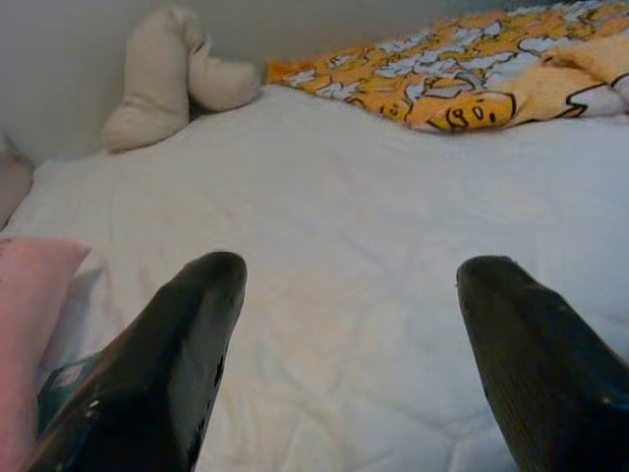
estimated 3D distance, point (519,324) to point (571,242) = 38.3 centimeters
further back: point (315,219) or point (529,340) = point (315,219)
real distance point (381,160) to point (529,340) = 57.0 centimeters
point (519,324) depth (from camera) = 7.2 centimeters
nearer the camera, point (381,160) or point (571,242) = point (571,242)
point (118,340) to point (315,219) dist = 46.1 centimeters
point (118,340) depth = 6.5 centimeters
